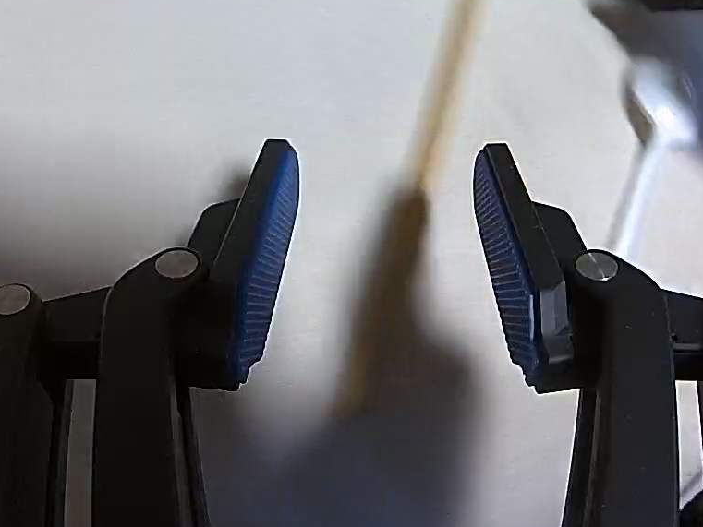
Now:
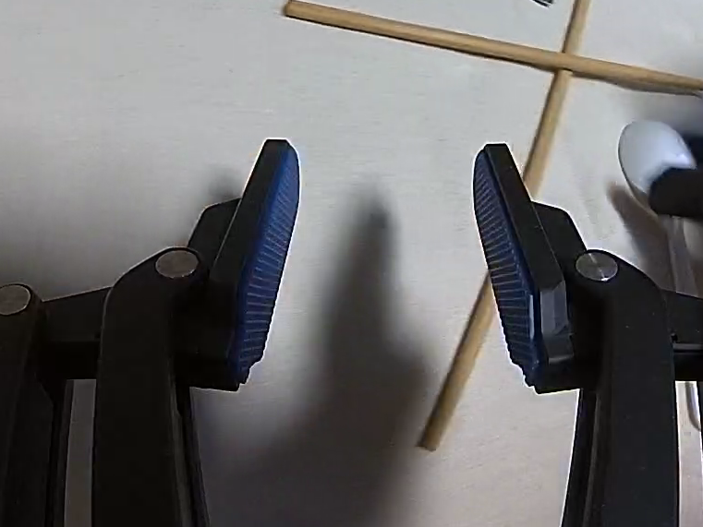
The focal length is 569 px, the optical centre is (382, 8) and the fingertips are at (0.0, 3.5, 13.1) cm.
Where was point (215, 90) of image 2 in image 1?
[97, 42]
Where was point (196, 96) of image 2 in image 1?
[78, 50]
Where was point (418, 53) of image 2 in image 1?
out of view
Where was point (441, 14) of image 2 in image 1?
out of view
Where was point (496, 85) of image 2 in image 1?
out of view
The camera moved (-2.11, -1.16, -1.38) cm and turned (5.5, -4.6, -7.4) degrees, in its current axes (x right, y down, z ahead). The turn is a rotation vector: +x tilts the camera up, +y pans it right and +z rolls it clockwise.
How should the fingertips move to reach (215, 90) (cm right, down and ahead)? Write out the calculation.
In image 1: (97, 42)
Lens distortion: too large to triangulate
Depth ≈ 17.5 cm
Right of the camera ≈ -5.3 cm
Down from the camera ≈ 2.6 cm
Offset = (right, down, depth) - fingertips = (-5.3, 2.6, 17.5) - (0.0, 3.5, 13.1) = (-5.3, -0.9, 4.4) cm
Between the fingers? no
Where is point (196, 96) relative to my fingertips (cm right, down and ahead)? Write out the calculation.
In image 1: (78, 50)
Lens distortion: too large to triangulate
Depth ≈ 17.1 cm
Right of the camera ≈ -5.9 cm
Down from the camera ≈ 2.8 cm
Offset = (right, down, depth) - fingertips = (-5.9, 2.8, 17.1) - (0.0, 3.5, 13.1) = (-5.9, -0.7, 4.0) cm
Between the fingers? no
